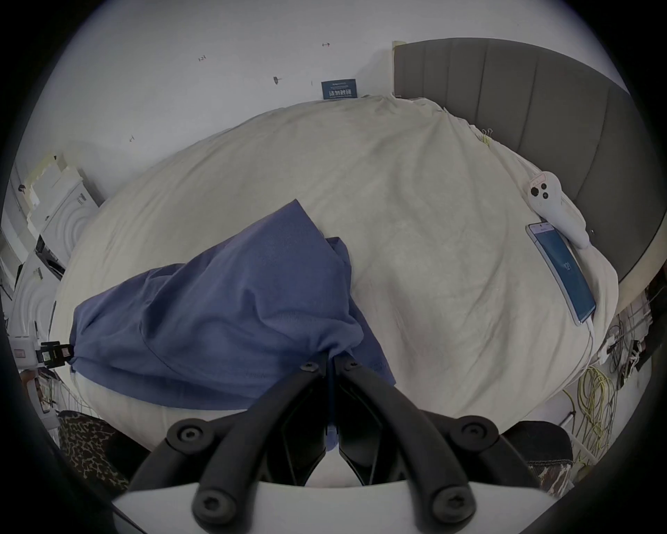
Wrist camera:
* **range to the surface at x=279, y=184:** 27.9 centimeters.
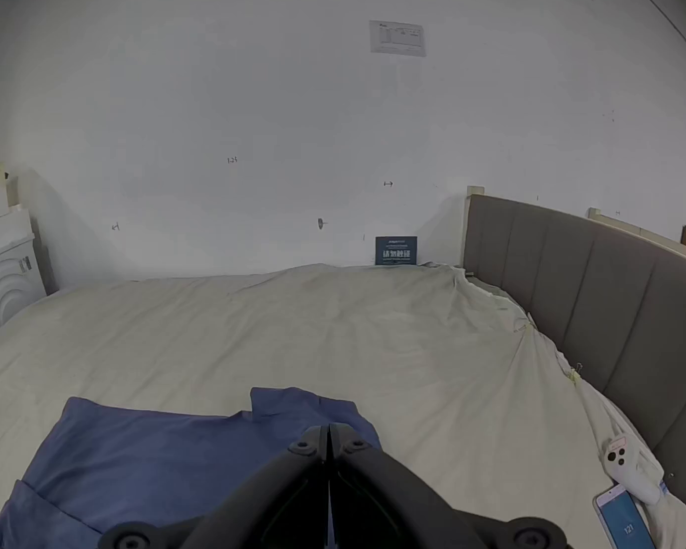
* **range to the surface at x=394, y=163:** 105.8 centimeters.
